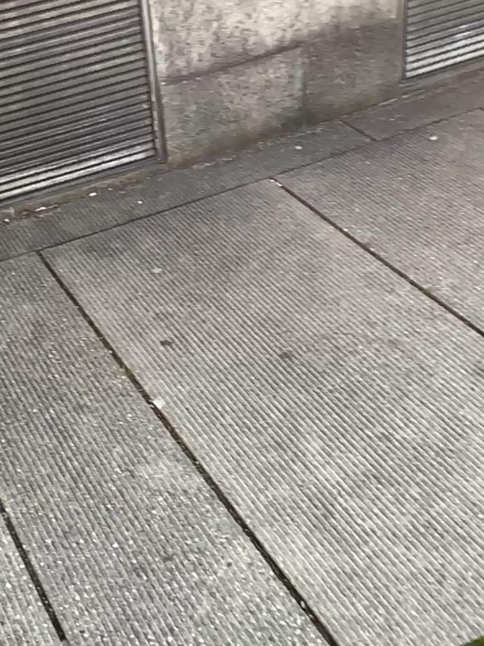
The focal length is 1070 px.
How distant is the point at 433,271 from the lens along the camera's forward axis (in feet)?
8.89

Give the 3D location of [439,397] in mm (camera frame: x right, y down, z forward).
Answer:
(412, 157, 2277)

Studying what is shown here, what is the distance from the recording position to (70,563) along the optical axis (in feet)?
6.40

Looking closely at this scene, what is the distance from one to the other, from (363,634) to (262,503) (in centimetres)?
36

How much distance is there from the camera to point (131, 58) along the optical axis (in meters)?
3.07

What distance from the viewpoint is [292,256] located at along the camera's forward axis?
283cm

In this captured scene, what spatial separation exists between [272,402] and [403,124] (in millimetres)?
1434

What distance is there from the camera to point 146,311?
104 inches

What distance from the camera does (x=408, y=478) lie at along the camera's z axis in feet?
6.83

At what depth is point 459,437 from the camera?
7.11ft

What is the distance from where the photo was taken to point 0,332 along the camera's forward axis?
2.64 m

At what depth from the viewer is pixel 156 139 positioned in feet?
10.6

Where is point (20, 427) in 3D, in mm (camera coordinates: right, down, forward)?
(-486, 230, 2308)

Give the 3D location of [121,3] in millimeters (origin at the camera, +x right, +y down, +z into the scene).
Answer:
(-334, -880, 2970)
